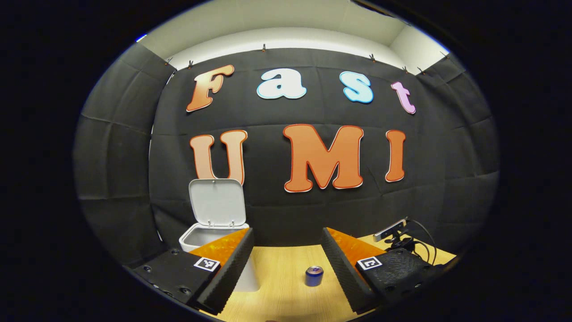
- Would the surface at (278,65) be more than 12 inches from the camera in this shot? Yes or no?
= Yes.
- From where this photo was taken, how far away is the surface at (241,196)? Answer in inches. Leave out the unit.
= 19.6
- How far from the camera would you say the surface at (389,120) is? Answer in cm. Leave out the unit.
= 60.7
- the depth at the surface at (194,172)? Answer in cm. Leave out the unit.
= 65.4
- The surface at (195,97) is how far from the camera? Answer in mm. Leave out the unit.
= 672
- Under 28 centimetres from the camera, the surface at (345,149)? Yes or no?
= No.
